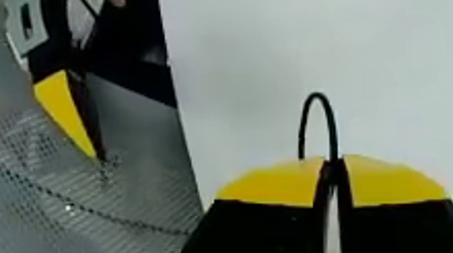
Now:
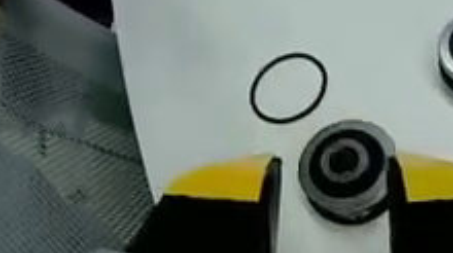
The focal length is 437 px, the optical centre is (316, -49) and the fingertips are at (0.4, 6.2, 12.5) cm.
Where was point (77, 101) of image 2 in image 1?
[142, 187]
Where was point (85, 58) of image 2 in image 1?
[149, 142]
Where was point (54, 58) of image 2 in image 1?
[117, 146]
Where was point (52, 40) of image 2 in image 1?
[116, 130]
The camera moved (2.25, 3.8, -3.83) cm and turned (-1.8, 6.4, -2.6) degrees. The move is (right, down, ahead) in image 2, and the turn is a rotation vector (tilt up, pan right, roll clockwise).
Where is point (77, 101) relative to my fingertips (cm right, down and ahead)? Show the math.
In image 1: (142, 187)
Lens distortion: too large to triangulate
Estimated depth ≈ 24.4 cm
Right of the camera ≈ -15.7 cm
Down from the camera ≈ 9.9 cm
From the fingertips = (right, down, depth) − fingertips = (-15.7, 9.9, 24.4) − (0.4, 6.2, 12.5) = (-16.1, 3.7, 11.9) cm
Would closing now pinch that exact spot? no
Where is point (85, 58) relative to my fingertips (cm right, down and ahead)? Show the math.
In image 1: (149, 142)
Lens distortion: too large to triangulate
Estimated depth ≈ 28.1 cm
Right of the camera ≈ -16.9 cm
Down from the camera ≈ 7.8 cm
From the fingertips = (right, down, depth) − fingertips = (-16.9, 7.8, 28.1) − (0.4, 6.2, 12.5) = (-17.3, 1.6, 15.6) cm
Would closing now pinch that exact spot? no
